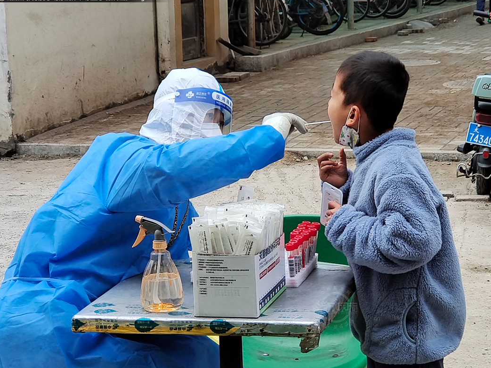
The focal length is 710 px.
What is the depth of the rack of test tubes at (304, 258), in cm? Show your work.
Edges: (303, 221), (298, 287)
Real span ~ 20.1 cm
Span in the image = sqrt((303 - 298)**2 + (287 - 221)**2) = 66 px
Distance = focal length * real span / span in the image = 710 * 20.1 / 66 = 216.2 cm
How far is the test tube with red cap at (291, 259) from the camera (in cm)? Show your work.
Edges: (289, 241), (292, 277)
Real span ~ 10.6 cm
Span in the image = sqrt((292 - 289)**2 + (277 - 241)**2) = 36 px
Distance = focal length * real span / span in the image = 710 * 10.6 / 36 = 209.1 cm
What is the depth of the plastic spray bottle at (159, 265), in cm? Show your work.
Edges: (148, 217), (164, 312)
Real span ~ 26.4 cm
Span in the image = sqrt((164 - 148)**2 + (312 - 217)**2) = 96 px
Distance = focal length * real span / span in the image = 710 * 26.4 / 96 = 195.2 cm
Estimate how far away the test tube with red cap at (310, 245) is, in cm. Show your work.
Edges: (304, 229), (308, 263)
Real span ~ 10.7 cm
Span in the image = sqrt((308 - 304)**2 + (263 - 229)**2) = 34 px
Distance = focal length * real span / span in the image = 710 * 10.7 / 34 = 223.4 cm
